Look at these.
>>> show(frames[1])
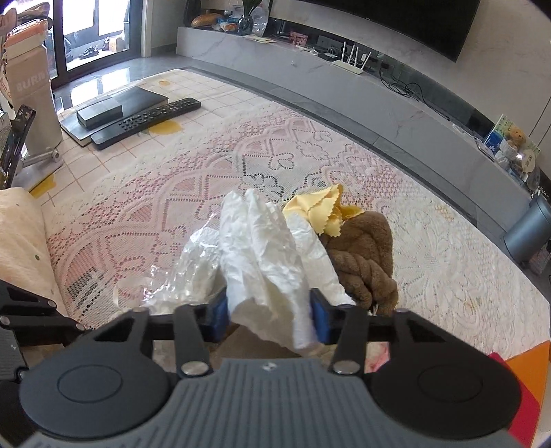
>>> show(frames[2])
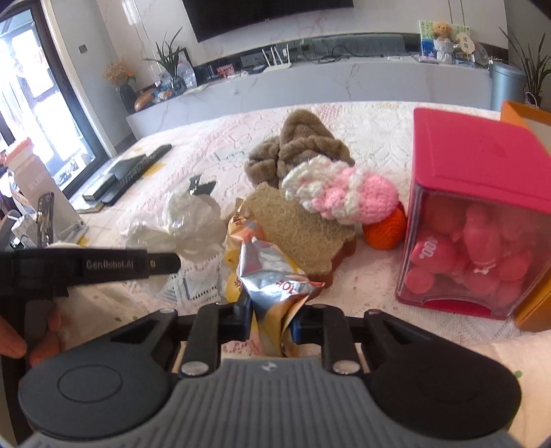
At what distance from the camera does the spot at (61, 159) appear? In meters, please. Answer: 2.394 metres.
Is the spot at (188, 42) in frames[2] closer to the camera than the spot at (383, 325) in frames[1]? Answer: No.
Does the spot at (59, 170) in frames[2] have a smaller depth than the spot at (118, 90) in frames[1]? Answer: No.
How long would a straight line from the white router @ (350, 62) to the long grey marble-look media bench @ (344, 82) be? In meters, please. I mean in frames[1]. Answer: 0.229 metres.
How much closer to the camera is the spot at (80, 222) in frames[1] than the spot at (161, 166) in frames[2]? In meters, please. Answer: 0.261 metres.
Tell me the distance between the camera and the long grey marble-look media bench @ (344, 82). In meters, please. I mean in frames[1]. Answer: 1.370 metres.
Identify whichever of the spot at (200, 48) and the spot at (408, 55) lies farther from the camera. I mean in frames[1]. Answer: The spot at (200, 48).
